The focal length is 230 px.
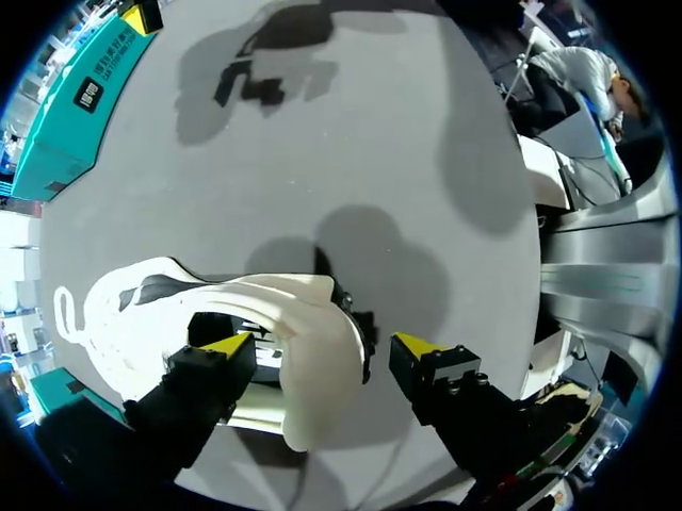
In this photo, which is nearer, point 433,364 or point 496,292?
point 433,364

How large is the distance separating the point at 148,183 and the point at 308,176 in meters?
0.184

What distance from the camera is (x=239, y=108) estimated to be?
18.3cm

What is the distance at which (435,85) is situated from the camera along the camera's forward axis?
18.9 cm

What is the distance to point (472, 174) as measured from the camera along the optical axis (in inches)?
7.37

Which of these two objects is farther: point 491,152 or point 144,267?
point 491,152

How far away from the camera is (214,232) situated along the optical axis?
0.180 m

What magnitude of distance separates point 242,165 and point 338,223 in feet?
0.337

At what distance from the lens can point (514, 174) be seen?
0.620ft

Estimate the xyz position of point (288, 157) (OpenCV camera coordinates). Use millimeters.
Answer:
(-40, -86, 183)

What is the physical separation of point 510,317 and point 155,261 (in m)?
0.374

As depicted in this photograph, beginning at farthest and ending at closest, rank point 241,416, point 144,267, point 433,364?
point 144,267 → point 241,416 → point 433,364

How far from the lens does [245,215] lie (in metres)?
0.181

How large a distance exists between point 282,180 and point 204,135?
108 mm

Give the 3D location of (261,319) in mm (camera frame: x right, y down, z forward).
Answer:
(-32, 29, 94)

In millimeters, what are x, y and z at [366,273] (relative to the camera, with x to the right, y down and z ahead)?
(27, 15, 183)

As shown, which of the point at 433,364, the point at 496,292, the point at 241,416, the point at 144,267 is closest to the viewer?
the point at 433,364

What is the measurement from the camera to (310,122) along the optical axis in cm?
18.4

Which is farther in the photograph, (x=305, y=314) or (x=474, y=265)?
(x=474, y=265)

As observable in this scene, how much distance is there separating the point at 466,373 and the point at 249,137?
0.232 metres

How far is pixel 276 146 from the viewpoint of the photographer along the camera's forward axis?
0.601 ft

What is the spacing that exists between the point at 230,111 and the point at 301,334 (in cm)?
22.6

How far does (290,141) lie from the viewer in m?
0.184
